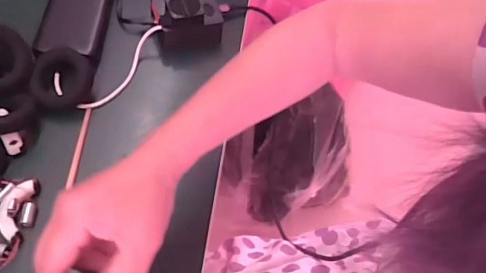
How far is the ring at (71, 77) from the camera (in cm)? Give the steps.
Opposite edges: (31, 77), (94, 77)
Actual span ~ 6.9 cm
Span in the image = 94 - 31 = 63 px
Focal length ~ 430 px
Depth = focal length * actual span / span in the image = 430 * 6.9 / 63 = 47.1 cm
